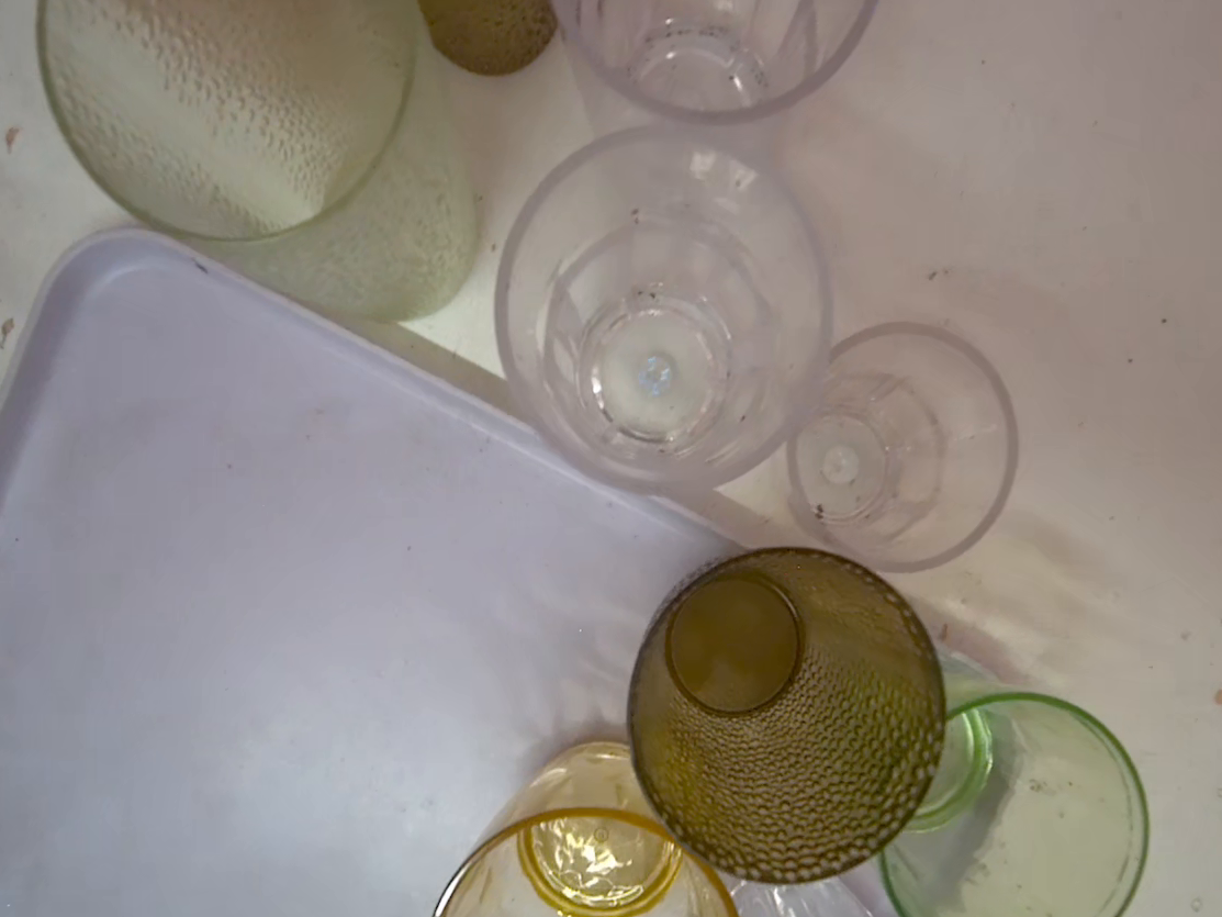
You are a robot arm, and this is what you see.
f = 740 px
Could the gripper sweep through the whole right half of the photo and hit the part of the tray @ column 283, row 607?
no
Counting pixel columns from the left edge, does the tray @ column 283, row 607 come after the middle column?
no
